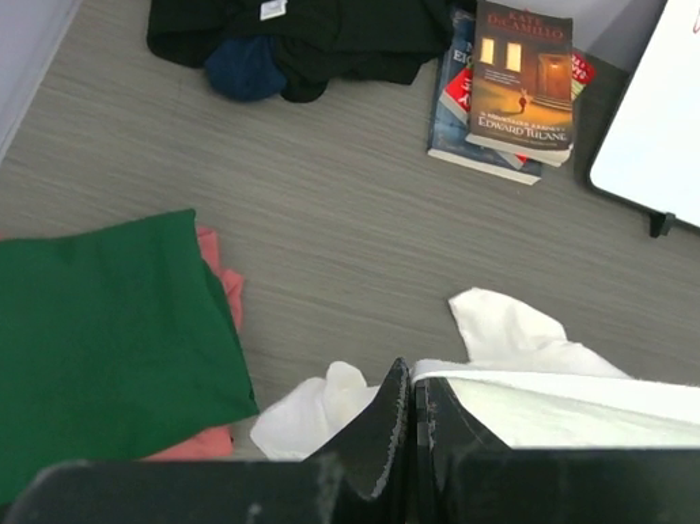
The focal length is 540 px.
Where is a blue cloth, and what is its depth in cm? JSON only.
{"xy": [242, 72], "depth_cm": 54.2}
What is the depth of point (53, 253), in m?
0.44
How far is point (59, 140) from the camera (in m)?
0.51
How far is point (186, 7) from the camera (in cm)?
54.5
